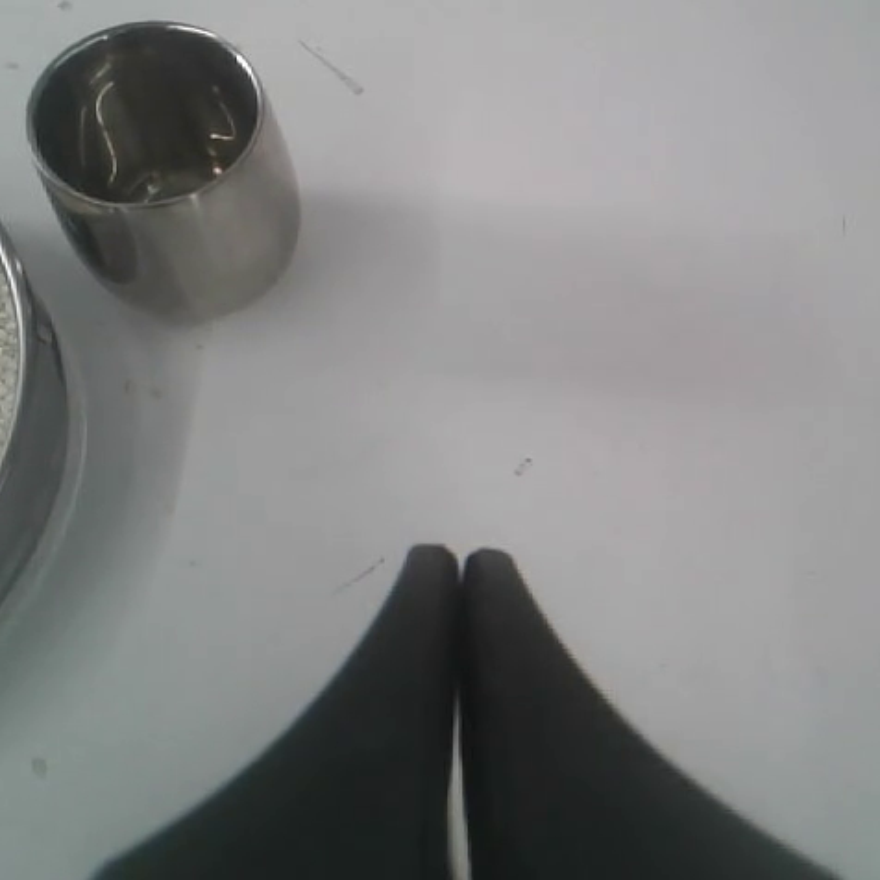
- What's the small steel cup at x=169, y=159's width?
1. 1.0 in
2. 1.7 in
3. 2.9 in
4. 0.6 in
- 3
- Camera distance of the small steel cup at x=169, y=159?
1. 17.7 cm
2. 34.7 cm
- 2
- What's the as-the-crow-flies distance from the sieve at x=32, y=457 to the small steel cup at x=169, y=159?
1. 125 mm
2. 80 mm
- 1
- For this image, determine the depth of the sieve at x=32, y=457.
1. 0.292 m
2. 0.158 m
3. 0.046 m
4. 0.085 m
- 1
